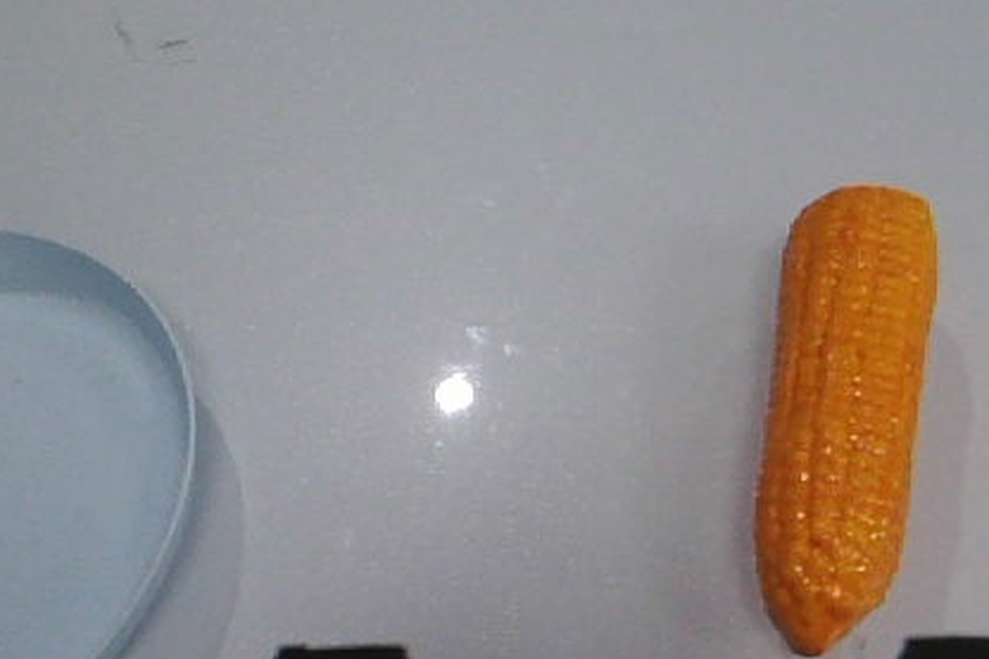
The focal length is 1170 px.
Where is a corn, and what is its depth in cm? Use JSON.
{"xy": [859, 262], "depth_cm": 31.9}
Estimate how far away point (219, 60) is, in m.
0.431
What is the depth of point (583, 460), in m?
0.342
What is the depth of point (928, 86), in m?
0.405
